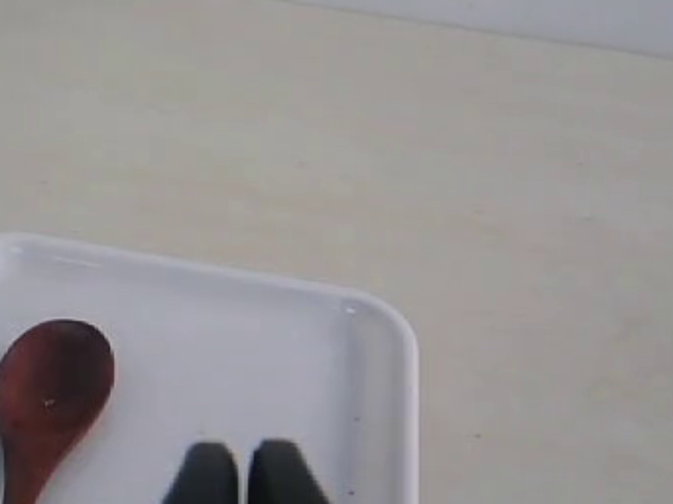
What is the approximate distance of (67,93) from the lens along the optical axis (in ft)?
1.713

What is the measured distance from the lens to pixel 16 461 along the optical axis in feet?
1.034

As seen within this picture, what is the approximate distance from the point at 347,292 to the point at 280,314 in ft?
0.100

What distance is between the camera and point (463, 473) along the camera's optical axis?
35.0 centimetres

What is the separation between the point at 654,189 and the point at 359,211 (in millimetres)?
163

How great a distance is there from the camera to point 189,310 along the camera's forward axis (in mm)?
397

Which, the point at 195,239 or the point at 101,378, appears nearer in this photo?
the point at 101,378

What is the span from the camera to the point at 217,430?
348 millimetres

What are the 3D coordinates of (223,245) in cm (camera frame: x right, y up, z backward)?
(-5.1, 0.3, -43.6)

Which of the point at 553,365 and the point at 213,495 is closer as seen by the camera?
the point at 213,495

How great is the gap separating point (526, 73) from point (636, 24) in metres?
0.084

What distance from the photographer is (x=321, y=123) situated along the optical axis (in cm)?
53.6

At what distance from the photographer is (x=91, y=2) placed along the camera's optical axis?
24.16 inches

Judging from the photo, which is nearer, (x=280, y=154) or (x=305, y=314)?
(x=305, y=314)

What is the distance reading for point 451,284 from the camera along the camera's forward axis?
43.6 centimetres

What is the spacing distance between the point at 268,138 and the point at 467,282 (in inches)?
5.60

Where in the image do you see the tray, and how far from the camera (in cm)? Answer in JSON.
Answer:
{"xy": [223, 314], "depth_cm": 39.7}

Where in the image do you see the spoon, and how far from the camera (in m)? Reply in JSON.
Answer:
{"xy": [34, 449], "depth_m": 0.319}

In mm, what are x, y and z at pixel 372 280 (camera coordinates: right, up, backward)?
(16, -13, -431)
